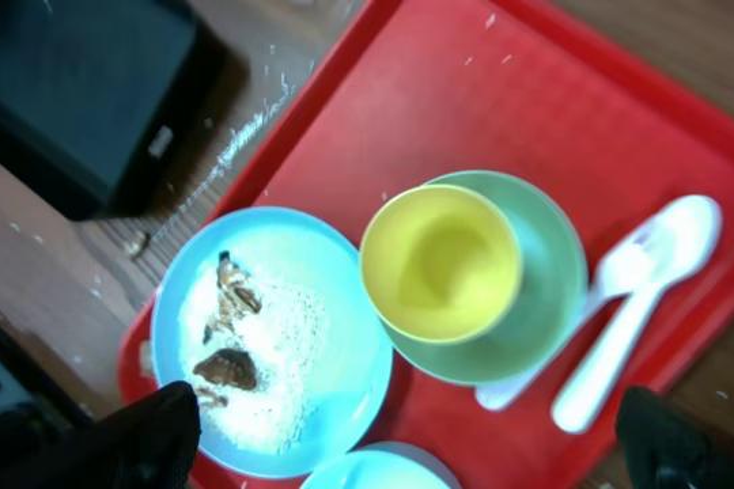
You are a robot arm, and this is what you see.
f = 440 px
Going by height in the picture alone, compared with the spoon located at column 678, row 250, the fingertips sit lower.
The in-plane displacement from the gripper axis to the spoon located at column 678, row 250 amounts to 16 cm right and 4 cm down.
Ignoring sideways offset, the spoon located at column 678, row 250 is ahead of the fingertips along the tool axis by 16 cm.
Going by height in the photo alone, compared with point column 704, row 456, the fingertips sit higher.
